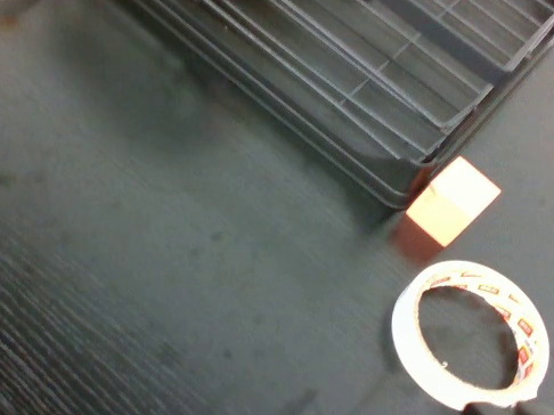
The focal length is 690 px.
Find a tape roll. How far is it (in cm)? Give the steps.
Pixel: (479, 279)
Edges: (394, 339), (545, 329)
Apparent size = √((545 - 394)² + (339 - 329)²) = 151 px
Physical size ≈ 10.0 cm
Depth = focal length × physical size / apparent size = 690 × 10.0 / 151 = 45.7 cm
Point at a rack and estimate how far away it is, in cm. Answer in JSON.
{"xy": [385, 70], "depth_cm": 54.2}
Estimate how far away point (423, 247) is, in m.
0.476
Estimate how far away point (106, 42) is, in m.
0.484
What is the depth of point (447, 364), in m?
0.436
